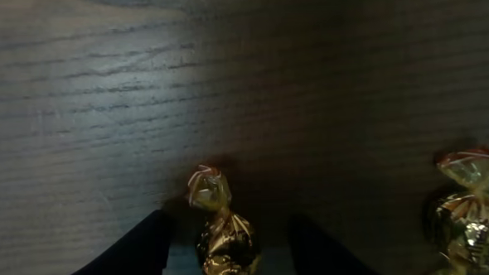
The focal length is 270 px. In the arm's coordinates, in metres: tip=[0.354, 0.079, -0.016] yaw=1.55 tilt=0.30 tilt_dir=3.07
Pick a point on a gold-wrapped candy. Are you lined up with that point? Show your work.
Gold-wrapped candy: pixel (221, 224)
Spot straight below the gripper: (234, 211)
Offset right in the image ≈ -0.004 m
Offset up in the image ≈ 0.003 m
Image right, in the arm's axes = (cos(yaw), sin(yaw)) = (cos(1.55), sin(1.55)) = (0.021, 1.000)
Image up, in the arm's axes = (-sin(yaw), cos(yaw)) = (-1.000, 0.021)
Move = offset right × image right + offset up × image up = -0.004 × (0.021, 1.000) + 0.003 × (-1.000, 0.021) = (-0.003, -0.004) m
Target = tip + move = (0.354, 0.079) + (-0.003, -0.004) = (0.351, 0.075) m
Distance to move = √((-0.003)² + (-0.004)²) = 0.005 m
Lined up (within 0.02 m)? 0.005 < 0.02, so yes
